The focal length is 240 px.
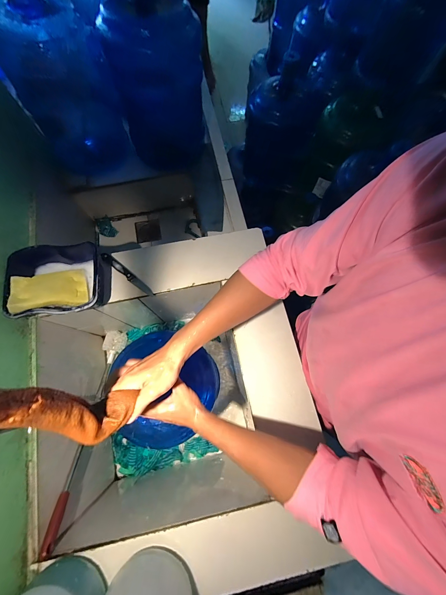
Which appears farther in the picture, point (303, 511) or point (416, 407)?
point (303, 511)

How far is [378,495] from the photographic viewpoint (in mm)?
264

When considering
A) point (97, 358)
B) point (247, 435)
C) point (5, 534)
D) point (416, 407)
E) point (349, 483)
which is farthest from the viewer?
point (97, 358)

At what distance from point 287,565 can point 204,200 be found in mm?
971

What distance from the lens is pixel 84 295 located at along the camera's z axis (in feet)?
1.92

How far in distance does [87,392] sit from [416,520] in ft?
2.83

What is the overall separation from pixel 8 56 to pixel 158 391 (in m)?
0.97

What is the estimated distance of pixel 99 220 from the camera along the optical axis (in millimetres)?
1073

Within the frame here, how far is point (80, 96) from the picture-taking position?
0.80m

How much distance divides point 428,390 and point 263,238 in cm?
52.2

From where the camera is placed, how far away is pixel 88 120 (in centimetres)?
88.5

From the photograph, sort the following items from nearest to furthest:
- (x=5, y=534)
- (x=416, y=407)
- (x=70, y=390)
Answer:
(x=416, y=407)
(x=5, y=534)
(x=70, y=390)

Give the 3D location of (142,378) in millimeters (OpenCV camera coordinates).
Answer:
(-118, 120, 360)

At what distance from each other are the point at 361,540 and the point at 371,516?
2.8cm

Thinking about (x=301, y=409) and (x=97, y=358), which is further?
(x=97, y=358)

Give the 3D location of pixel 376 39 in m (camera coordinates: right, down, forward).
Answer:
(0.513, -0.865, 0.815)

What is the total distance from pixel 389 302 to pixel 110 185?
100.4 centimetres

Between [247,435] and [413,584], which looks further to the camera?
[247,435]

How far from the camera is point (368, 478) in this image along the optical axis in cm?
28.7

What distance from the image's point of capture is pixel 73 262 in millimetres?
617

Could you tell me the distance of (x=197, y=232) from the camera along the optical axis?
1082 millimetres

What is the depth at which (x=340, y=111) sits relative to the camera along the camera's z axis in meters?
0.91

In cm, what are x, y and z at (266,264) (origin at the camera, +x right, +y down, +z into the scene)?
(6.8, -5.1, 37.9)
